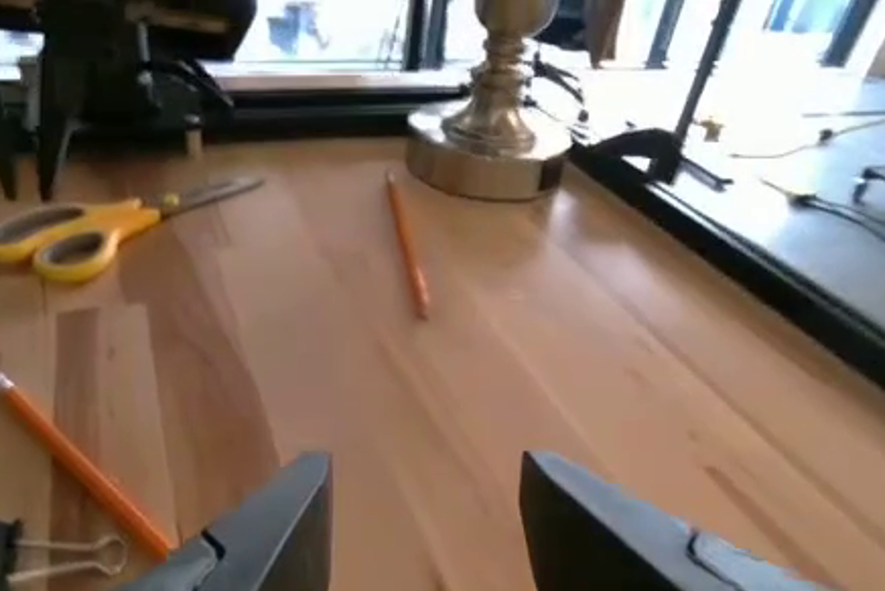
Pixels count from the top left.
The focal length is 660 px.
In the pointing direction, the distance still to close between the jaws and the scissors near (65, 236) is 28.3 cm.
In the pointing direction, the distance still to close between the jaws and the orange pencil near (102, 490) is 11.6 cm.
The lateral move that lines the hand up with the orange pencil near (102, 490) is 11.2 cm left.
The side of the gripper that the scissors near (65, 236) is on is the left.
